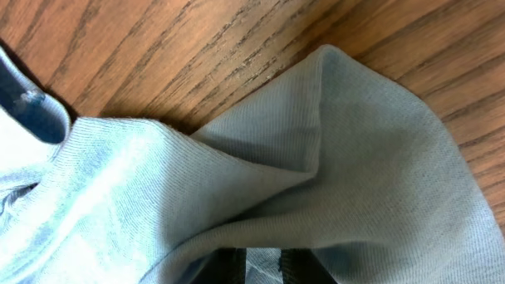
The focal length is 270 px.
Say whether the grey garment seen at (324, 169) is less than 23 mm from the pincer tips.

No.

